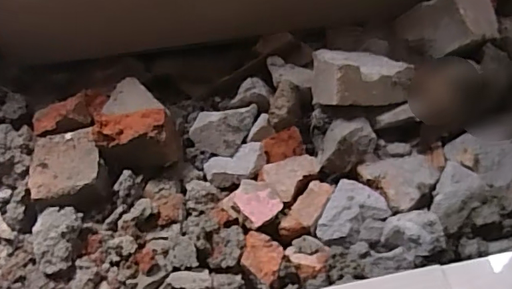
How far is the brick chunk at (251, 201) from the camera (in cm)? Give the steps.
Edge pixels: (267, 182), (232, 218)
Real span ≈ 5.3 cm
Apparent span = √((267 − 232)² + (218 − 182)²) = 50 px
Focal length ≈ 480 px
Depth = focal length × real span / apparent span = 480 × 5.3 / 50 = 50.9 cm
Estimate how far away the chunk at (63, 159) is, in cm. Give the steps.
Edge pixels: (29, 165), (98, 165)
Real span ≈ 7.8 cm
Apparent span = 98 − 29 = 69 px
Depth = focal length × real span / apparent span = 480 × 7.8 / 69 = 54.3 cm
